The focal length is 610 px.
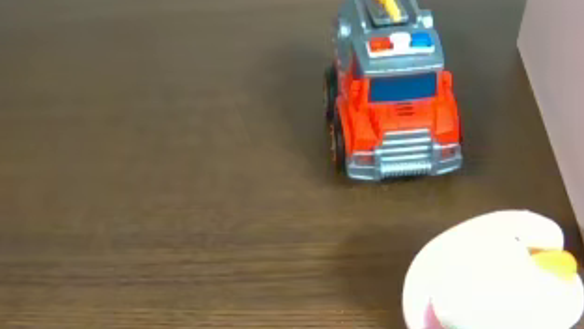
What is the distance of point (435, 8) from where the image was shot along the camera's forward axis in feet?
1.497

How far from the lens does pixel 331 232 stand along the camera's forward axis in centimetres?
30.2

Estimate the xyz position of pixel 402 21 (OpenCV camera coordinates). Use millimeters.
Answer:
(53, -69, 304)

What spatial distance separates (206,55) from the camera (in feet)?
1.415

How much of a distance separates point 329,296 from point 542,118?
0.171 metres

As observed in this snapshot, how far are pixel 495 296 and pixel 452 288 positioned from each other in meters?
0.016

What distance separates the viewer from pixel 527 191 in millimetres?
315

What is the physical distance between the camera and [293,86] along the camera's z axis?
0.395 metres

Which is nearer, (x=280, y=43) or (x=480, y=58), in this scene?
(x=480, y=58)

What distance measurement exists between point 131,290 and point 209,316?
42 mm

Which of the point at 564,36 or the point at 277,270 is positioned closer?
the point at 277,270

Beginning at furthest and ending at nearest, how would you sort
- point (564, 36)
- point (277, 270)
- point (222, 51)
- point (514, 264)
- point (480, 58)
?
point (222, 51) > point (480, 58) > point (564, 36) > point (277, 270) > point (514, 264)

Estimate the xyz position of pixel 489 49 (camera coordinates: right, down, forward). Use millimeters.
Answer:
(128, -75, 412)

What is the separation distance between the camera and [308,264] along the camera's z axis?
0.288 m

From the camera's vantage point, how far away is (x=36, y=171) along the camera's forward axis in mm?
350

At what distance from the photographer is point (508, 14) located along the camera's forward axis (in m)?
0.444

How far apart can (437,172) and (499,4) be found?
20.4cm

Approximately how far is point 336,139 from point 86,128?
16.1 cm

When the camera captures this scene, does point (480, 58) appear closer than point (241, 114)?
No

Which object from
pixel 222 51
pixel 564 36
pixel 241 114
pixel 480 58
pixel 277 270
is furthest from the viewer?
pixel 222 51

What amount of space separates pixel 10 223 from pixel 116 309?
0.092 metres

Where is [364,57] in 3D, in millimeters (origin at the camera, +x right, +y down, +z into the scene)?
(33, -50, 293)

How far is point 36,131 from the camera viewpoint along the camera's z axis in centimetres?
37.9
